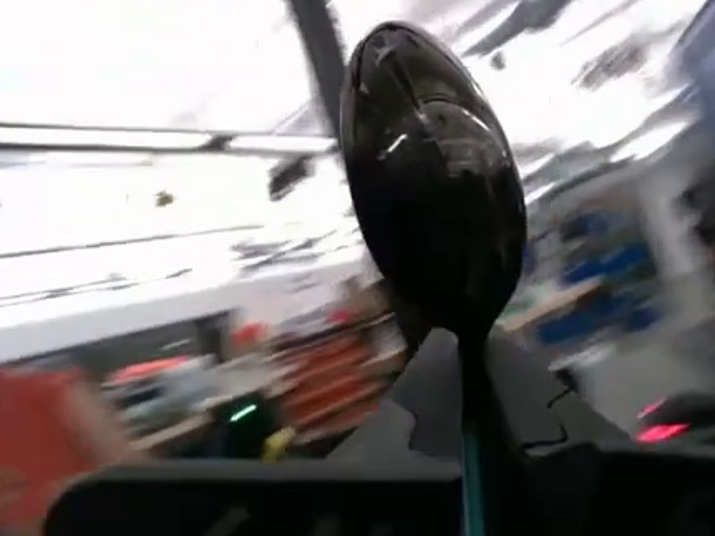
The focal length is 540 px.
Relative to the camera, the spot at pixel (261, 218) sits at a depth of 396 centimeters.
Depth-wise, of the spot at pixel (669, 432) and the spot at pixel (569, 5), the nearer is the spot at pixel (669, 432).
The spot at pixel (417, 478) sits 3 centimeters from the camera.
From the viewpoint of this photo, the spot at pixel (213, 372) is 274 centimeters away.
The spot at pixel (203, 264) lies at roughly 387 centimeters from the camera.
The picture puts the spot at pixel (619, 145) at a depth of 307 centimeters.
